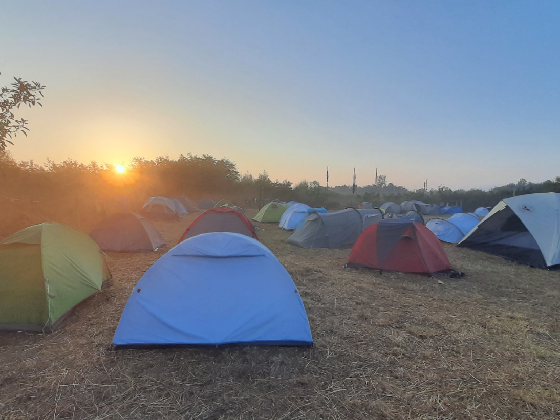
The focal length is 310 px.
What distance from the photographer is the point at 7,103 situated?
445cm

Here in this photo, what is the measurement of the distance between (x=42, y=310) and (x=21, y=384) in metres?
1.21

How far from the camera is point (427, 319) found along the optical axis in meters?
5.11

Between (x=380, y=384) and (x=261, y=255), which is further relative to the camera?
(x=261, y=255)

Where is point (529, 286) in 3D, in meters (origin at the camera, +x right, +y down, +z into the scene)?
(5.40, 1.70, 7.34)

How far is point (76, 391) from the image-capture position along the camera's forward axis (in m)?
2.78

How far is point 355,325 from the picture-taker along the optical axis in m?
4.72

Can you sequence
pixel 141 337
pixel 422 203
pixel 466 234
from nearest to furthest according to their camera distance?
pixel 141 337, pixel 466 234, pixel 422 203

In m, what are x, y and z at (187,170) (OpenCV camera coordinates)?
(-9.88, -4.11, 31.53)

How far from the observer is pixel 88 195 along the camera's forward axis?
1485 centimetres

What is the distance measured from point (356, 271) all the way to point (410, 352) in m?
3.91

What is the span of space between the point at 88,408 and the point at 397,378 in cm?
312

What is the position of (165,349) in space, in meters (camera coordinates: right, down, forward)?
(-1.40, 1.69, 3.52)

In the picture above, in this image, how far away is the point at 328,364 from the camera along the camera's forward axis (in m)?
3.58

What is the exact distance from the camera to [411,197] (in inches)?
1590

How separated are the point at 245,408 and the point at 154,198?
60.5 ft

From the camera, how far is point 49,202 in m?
11.2

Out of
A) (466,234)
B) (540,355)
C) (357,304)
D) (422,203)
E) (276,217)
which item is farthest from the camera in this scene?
(422,203)

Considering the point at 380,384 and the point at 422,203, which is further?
the point at 422,203

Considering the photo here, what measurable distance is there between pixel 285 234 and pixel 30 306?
11355 mm

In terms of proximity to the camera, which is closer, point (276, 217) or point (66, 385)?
point (66, 385)

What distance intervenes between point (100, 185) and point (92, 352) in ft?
54.2

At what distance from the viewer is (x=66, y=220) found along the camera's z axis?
11.4 meters
